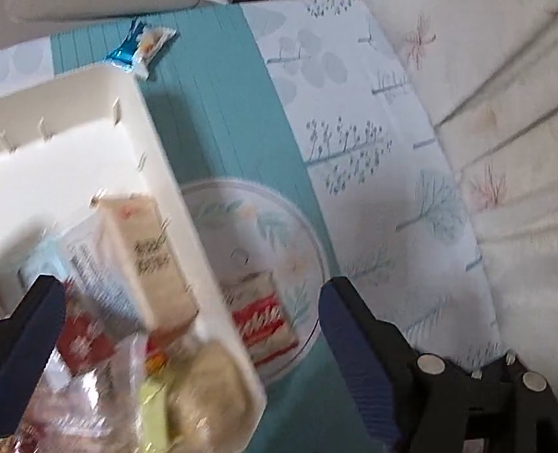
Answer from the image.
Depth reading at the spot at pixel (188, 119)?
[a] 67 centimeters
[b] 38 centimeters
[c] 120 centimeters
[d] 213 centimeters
[b] 38 centimeters
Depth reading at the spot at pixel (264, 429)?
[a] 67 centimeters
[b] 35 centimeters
[b] 35 centimeters
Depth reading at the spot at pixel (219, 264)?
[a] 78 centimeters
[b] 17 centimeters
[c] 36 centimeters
[c] 36 centimeters
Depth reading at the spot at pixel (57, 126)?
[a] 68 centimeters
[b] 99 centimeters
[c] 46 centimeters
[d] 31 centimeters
[d] 31 centimeters
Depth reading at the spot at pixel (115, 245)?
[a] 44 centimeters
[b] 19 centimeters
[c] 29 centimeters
[c] 29 centimeters
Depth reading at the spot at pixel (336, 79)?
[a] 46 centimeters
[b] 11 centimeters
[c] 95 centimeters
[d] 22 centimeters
[a] 46 centimeters
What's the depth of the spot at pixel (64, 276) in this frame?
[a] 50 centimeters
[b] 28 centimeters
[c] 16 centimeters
[b] 28 centimeters
